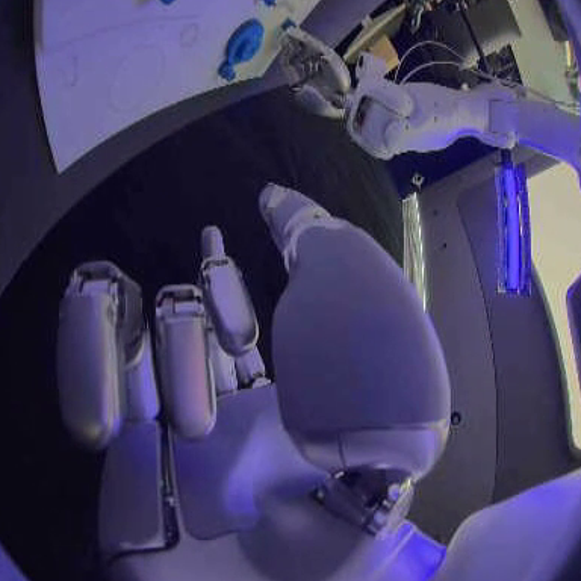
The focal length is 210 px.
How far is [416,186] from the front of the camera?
7.422ft

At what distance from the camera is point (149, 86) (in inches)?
5.32

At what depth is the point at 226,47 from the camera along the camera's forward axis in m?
0.177

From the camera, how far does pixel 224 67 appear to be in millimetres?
204

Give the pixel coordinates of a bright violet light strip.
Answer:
(512,224)

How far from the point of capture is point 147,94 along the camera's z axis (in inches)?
5.59

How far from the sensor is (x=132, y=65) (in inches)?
3.81

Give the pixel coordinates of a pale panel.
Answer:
(556, 230)

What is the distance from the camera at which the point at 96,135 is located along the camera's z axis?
11.9 centimetres
